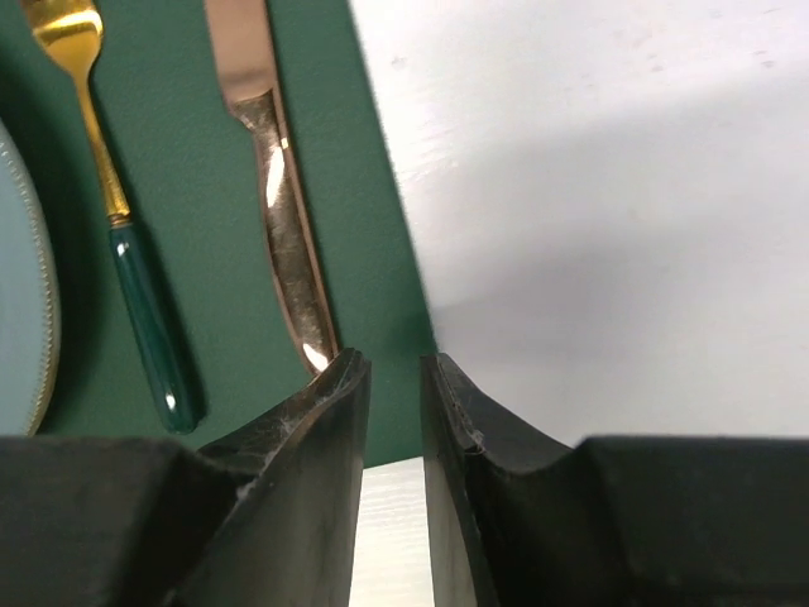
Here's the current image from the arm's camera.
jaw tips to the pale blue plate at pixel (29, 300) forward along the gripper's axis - 1.1 in
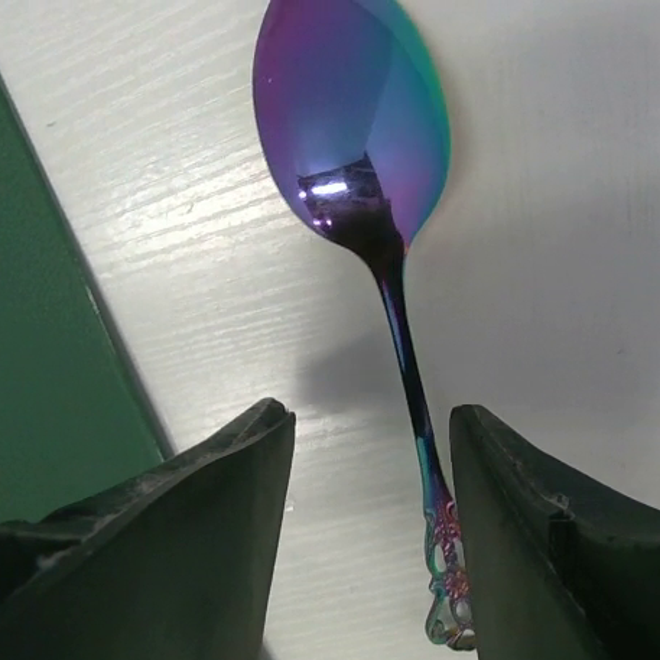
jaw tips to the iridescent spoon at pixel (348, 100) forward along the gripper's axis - 1.5 in
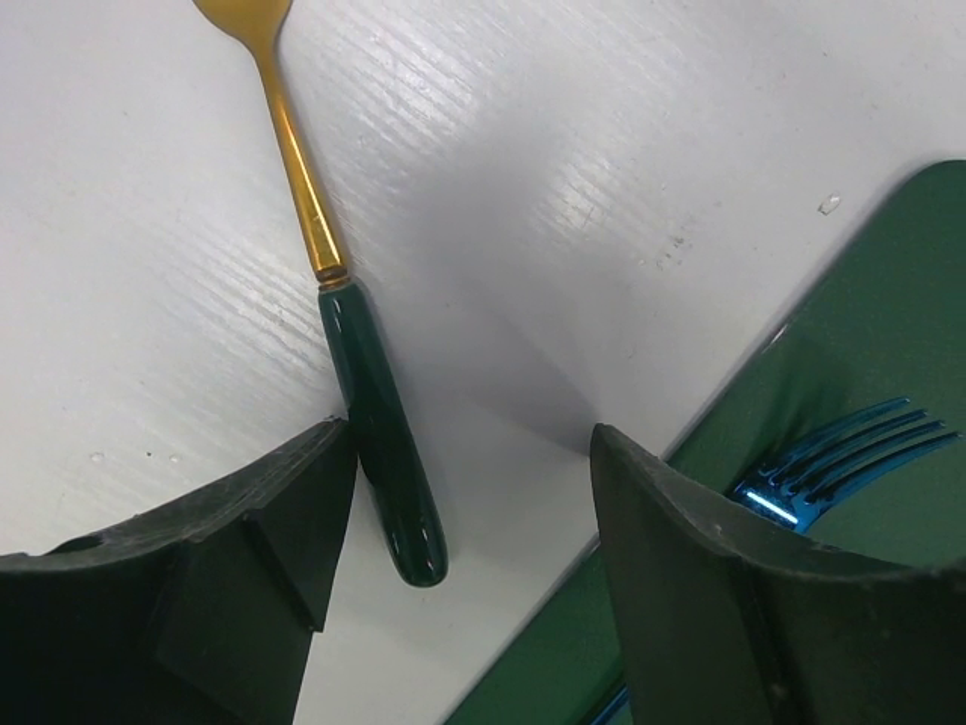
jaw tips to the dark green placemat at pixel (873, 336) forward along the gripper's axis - 0.6 in
